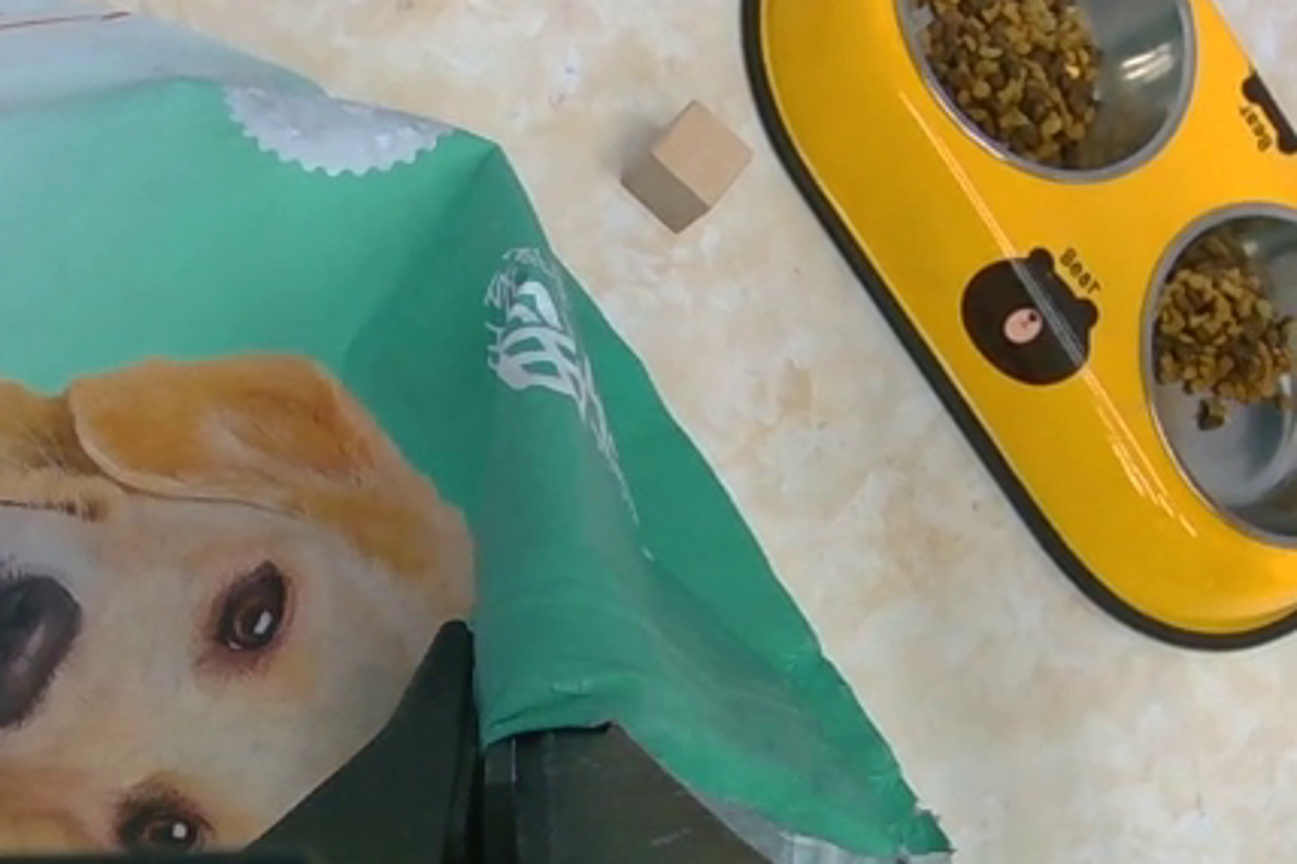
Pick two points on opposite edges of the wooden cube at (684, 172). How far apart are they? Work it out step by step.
True span ≈ 3.9 cm
Edge pixels: (651, 207), (726, 128)
Span in pixels = √((726 - 651)² + (207 - 128)²) = 109 px
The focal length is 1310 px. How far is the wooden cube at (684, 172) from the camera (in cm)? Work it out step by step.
Depth = focal length · true span / span in pixels = 1310 · 3.9 / 109 = 46.9 cm
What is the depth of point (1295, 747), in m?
0.547
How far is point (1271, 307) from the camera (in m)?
0.552
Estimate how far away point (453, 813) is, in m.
0.090
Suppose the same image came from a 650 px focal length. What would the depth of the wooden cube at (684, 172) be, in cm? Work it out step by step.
Depth = focal length · true span / span in pixels = 650 · 3.9 / 109 = 23.3 cm
